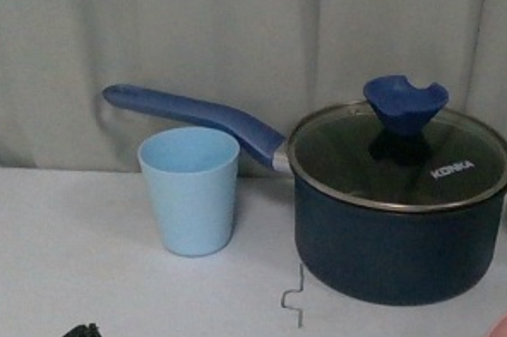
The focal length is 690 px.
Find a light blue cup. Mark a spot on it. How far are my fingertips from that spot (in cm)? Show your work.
Where the fingertips would meet: pixel (368, 331), depth ≈ 10.2 cm
Light blue cup: pixel (180, 194), depth ≈ 50.5 cm
Ahead = object depth − fingertip depth = 50.5 − 10.2 = 40.3 cm
Right of the fingertips ≈ -10.3 cm
Down from the fingertips ≈ -1.7 cm
Straight-line distance = √(ahead² + right² + down²) = √(40.3² + (-10.3)² + (-1.7)²) = 41.6 cm
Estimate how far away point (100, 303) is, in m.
0.501
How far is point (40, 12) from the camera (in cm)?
54.3
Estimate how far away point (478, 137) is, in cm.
52.7
